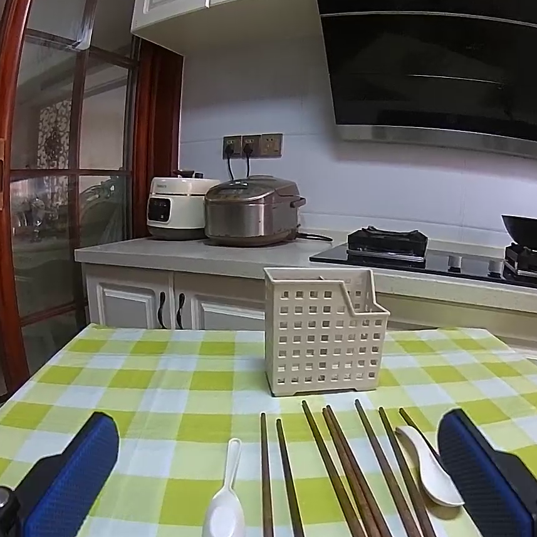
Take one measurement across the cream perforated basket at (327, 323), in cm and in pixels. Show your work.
True span: about 14.8 cm
Edge pixels: (265, 332), (384, 331)
Span in the image = sqrt((384 - 265)^2 + (332 - 331)^2) = 119 px
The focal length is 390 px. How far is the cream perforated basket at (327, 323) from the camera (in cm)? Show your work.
Distance = focal length * true span / span in the image = 390 * 14.8 / 119 = 48.5 cm
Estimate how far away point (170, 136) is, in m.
1.534
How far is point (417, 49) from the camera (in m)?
0.914
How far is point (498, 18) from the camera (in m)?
0.735
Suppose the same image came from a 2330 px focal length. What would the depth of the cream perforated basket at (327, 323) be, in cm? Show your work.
Distance = focal length * true span / span in the image = 2330 * 14.8 / 119 = 289.8 cm
